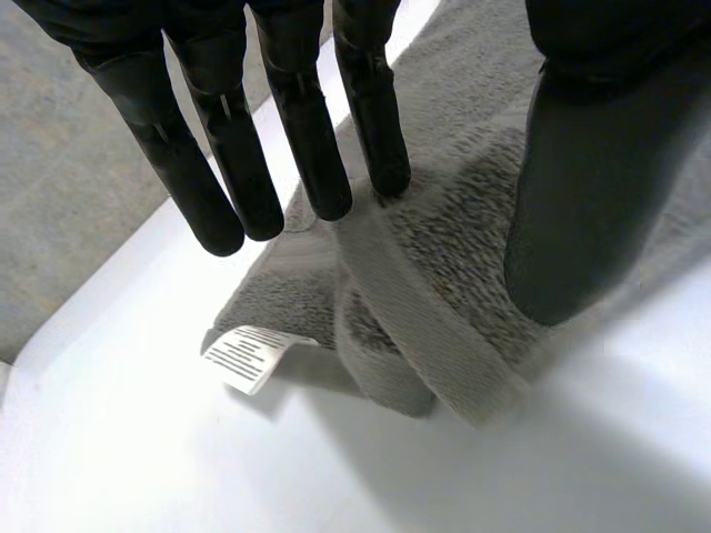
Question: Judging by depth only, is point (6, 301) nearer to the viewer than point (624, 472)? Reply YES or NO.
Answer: NO

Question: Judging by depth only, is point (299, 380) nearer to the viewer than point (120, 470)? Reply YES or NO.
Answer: YES

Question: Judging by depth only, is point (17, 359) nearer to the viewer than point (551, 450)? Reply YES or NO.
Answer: NO

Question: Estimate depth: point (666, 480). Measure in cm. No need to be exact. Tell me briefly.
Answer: 11 cm or so.

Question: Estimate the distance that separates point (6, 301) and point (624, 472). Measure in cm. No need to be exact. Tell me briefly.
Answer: The distance is about 67 cm.

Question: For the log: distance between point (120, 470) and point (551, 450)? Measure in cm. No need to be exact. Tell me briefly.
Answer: It's about 24 cm.

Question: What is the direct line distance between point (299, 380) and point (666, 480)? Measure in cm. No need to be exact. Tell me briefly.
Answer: About 14 cm apart.

